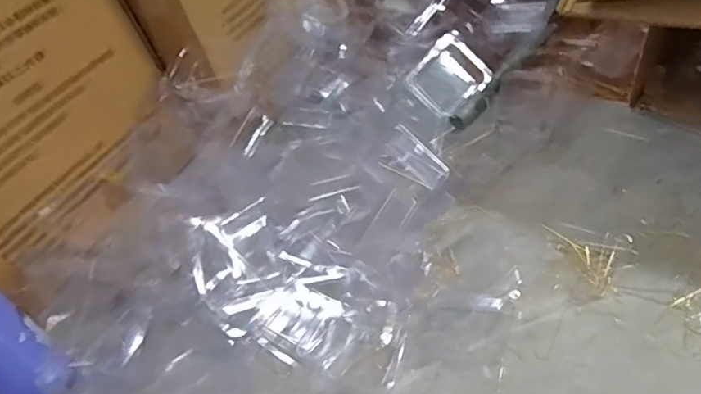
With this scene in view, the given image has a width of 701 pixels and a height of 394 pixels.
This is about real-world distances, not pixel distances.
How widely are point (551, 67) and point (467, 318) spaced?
37.5cm

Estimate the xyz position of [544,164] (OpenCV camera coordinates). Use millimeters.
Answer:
(211, -35, 586)

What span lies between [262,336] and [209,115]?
0.868 feet

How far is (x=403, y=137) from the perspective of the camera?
0.607 meters

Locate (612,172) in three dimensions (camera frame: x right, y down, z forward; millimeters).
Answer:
(280, -27, 563)

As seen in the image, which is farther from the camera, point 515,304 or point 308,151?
point 308,151

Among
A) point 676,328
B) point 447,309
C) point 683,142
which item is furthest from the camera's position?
point 683,142

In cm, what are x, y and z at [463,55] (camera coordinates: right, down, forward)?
(13.9, -16.8, 67.4)

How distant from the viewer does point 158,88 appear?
0.653 meters

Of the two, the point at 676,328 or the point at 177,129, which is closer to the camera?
the point at 676,328

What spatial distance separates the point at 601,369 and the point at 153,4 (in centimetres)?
56.3

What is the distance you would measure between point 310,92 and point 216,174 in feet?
0.481

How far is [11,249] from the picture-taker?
58.9cm

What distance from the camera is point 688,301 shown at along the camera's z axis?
424mm

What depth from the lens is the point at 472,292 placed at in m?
0.488

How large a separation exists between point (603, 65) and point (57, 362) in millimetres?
665

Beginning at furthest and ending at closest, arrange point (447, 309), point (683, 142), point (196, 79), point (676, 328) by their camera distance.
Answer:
point (196, 79) → point (683, 142) → point (447, 309) → point (676, 328)

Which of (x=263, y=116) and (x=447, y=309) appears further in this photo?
(x=263, y=116)

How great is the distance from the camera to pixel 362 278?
524 mm

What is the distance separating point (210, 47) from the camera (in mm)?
678

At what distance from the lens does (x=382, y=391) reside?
0.441 m

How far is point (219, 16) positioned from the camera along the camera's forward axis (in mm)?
682

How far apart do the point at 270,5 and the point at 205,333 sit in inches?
16.70
